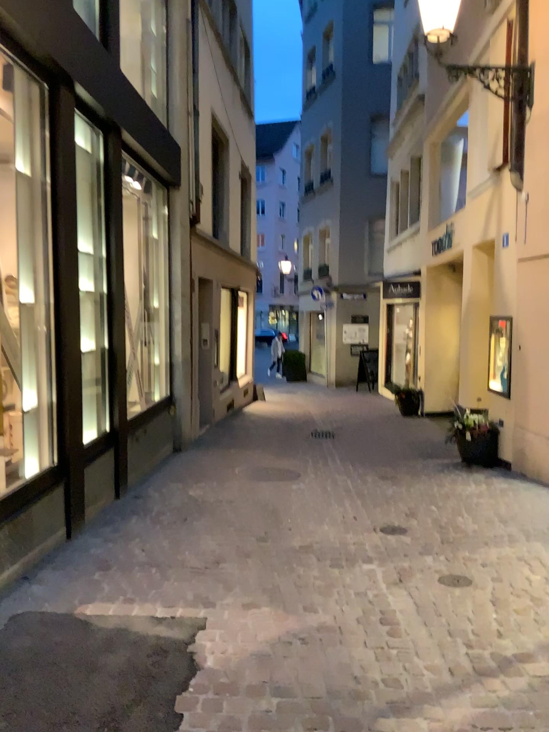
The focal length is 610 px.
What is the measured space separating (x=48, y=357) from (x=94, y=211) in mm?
1378

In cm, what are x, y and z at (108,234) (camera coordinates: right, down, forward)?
(-136, -102, 500)

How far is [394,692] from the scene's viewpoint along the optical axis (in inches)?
91.0

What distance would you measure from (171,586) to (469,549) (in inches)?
76.8

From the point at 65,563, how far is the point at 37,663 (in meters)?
1.11

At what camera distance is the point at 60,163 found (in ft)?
12.8

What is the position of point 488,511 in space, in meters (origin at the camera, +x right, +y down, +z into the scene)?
(1.61, 1.15, 4.53)

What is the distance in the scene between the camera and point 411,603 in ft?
10.4

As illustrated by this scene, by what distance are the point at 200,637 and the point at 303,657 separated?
1.58 ft

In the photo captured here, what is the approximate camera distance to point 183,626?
2846mm

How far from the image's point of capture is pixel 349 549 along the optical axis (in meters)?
3.96

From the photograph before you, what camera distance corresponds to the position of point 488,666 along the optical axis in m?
2.56

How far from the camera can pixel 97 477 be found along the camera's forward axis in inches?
189

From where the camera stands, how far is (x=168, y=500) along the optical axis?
4926 millimetres

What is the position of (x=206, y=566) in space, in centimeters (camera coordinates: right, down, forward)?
(-40, 124, 360)

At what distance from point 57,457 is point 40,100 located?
2267 millimetres

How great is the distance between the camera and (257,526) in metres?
4.36
